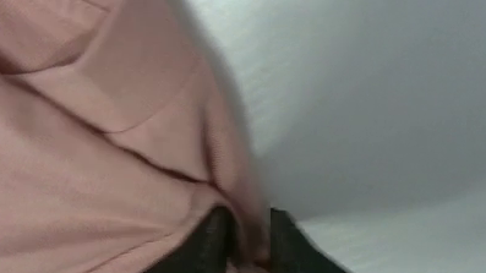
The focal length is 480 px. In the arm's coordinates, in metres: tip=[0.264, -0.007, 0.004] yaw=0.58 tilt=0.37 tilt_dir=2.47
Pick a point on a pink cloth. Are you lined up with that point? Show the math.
Pink cloth: pixel (50, 141)
Spot straight below the gripper: (247, 216)
Offset right in the picture ≈ -0.058 m
Offset up in the picture ≈ 0.025 m
Picture right, in the arm's axes = (cos(yaw), sin(yaw)) = (cos(0.58), sin(0.58)) = (0.836, 0.548)
Picture up, in the arm's axes = (-sin(yaw), cos(yaw)) = (-0.548, 0.836)
Move = offset right × picture right + offset up × picture up = -0.058 × (0.836, 0.548) + 0.025 × (-0.548, 0.836) = (-0.062, -0.011) m
New position = tip + move = (0.264, -0.007) + (-0.062, -0.011) = (0.202, -0.018) m
Distance to move = √((-0.062)² + (-0.011)²) = 0.063 m
Lined up (within 0.02 m)? 0.063 ≥ 0.02, so no
